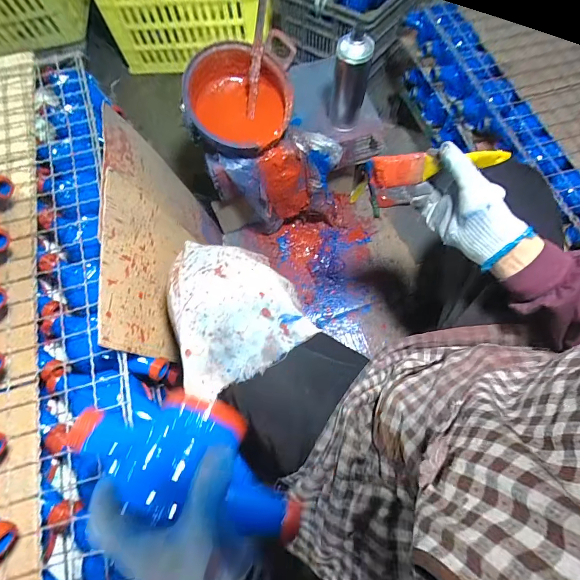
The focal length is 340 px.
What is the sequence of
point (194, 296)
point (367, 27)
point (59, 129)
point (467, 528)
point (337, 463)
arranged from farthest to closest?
point (367, 27)
point (59, 129)
point (194, 296)
point (337, 463)
point (467, 528)

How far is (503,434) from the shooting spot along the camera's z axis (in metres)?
0.213

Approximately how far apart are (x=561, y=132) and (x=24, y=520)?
1.048 metres

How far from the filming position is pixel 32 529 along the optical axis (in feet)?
1.217

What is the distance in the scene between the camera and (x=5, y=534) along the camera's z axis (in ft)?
1.067

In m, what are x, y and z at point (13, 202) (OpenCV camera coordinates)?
(-0.441, -0.139, 0.534)

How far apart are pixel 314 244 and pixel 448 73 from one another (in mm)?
505

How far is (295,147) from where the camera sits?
676 millimetres

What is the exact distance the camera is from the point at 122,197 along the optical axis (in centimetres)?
49.1

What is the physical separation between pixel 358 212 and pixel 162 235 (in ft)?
1.877

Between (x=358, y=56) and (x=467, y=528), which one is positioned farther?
(x=358, y=56)

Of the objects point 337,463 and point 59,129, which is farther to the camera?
point 59,129

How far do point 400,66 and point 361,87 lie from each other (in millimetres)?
739

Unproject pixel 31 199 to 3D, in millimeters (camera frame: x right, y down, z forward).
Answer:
(-412, -144, 534)

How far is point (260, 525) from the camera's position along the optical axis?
0.264 meters

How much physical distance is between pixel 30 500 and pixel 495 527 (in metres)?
0.470

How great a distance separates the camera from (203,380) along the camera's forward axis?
0.391 metres

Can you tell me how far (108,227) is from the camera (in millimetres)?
452

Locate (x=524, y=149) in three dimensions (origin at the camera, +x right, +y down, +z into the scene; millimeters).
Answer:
(451, -270, 644)

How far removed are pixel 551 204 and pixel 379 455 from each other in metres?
0.547

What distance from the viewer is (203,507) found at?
0.223 meters

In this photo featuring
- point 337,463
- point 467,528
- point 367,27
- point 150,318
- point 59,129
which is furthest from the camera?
point 367,27
